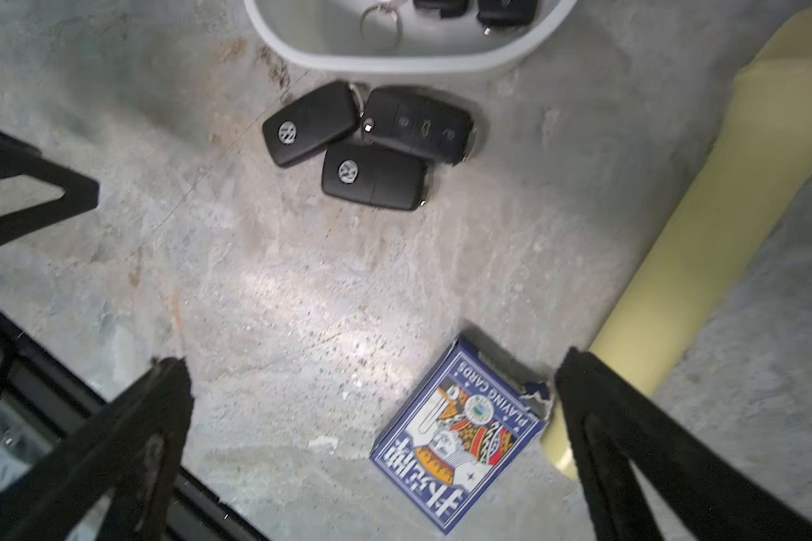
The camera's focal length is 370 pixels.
Looking at this frame, should the TCP go left to align with the storage box at column 309, row 4? (Y/N)
Answer: Y
Gripper vs the storage box at column 309, row 4 in the camera picture: move up or move down to point straight at it?
Answer: It has to go up to point at the storage box at column 309, row 4.
From the fingertips, how far forward (along the gripper axis) is the storage box at column 309, row 4, in inches?
Answer: I'd say 8.7 inches.
